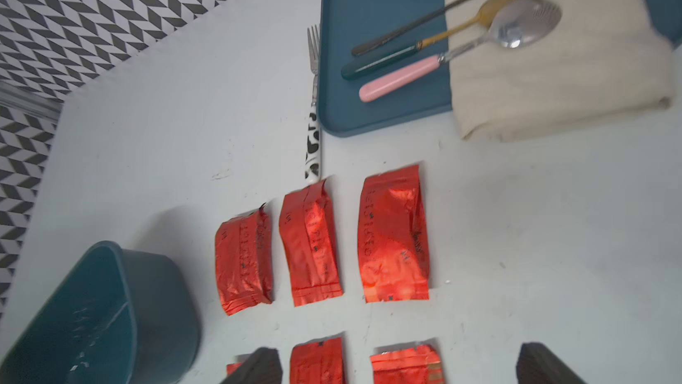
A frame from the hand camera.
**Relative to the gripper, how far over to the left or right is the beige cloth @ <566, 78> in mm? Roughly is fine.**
130 millimeters right.

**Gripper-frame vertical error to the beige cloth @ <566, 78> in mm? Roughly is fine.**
68 millimeters up.

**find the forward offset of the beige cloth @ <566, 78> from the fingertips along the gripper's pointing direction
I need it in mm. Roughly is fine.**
151 millimeters.

